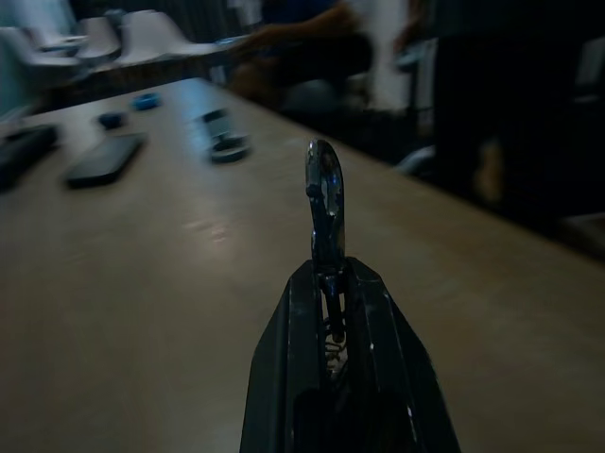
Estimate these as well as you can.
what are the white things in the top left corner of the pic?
White chairs
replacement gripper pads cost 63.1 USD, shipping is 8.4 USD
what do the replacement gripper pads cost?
The replacement gripper pads cost 63.1 USD.
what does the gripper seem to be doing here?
It seems to be holding a small shiny looped object above the table.
How far does the camera sit from the spot near 324,192? In m, please.
0.103 m.
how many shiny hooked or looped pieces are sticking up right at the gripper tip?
There is one at the gripper tip.
